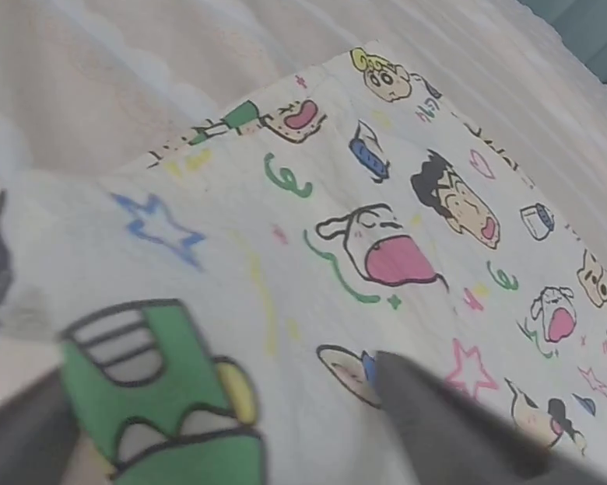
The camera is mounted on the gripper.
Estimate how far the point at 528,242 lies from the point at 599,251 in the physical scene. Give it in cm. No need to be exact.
14 cm
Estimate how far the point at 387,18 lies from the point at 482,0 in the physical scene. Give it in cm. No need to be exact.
38 cm
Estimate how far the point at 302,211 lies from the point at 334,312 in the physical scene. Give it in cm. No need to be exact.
4 cm
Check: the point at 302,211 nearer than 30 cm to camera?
yes
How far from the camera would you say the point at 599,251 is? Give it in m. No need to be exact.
0.31 m
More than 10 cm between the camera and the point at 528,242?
yes
